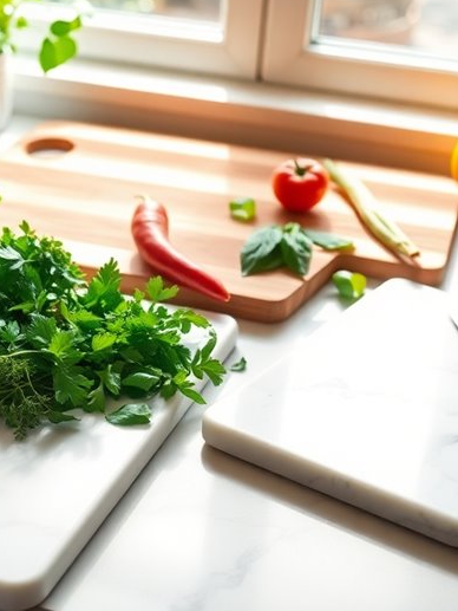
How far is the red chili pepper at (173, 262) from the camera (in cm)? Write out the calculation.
Opposite edges: (141, 197), (221, 302)
True span ≈ 16.0 cm
Apparent span = √((221 − 141)² + (302 − 197)²) = 132 px
Focal length ≈ 960 px
Depth = focal length × true span / apparent span = 960 × 16.0 / 132 = 116.4 cm
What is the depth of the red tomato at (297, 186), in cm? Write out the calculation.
Opposite edges: (271, 185), (329, 185)
True span ≈ 8.0 cm
Apparent span = 329 − 271 = 58 px
Depth = focal length × true span / apparent span = 960 × 8.0 / 58 = 132.4 cm
